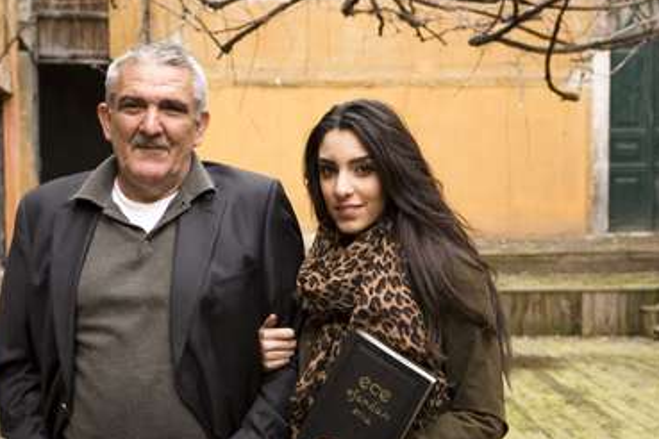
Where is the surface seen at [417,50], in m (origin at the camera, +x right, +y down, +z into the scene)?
(1.08, -2.09, 13.37)

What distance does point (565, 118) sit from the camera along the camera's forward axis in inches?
534

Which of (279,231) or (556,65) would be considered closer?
(279,231)

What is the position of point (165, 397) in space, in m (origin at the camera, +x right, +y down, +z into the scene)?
(-0.34, 0.37, 2.18)

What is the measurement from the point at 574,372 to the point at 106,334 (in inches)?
257

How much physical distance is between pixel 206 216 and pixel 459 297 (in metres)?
0.57

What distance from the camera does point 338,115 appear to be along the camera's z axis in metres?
2.31

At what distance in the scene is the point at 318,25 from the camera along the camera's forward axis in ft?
43.6

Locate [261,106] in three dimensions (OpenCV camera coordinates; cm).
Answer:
(-85, -141, 1324)

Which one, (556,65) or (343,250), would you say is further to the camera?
(556,65)

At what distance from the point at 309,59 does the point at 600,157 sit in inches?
153

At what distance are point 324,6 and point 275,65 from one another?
94 cm

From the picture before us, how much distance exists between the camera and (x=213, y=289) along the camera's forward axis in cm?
221

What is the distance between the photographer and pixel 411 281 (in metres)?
2.24

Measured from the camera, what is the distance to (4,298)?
7.66 feet

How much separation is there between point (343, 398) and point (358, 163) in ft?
1.64

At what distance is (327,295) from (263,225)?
225 millimetres

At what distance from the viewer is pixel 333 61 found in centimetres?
1332

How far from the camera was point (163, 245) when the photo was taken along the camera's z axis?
2238mm

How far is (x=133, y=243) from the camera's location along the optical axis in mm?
2248
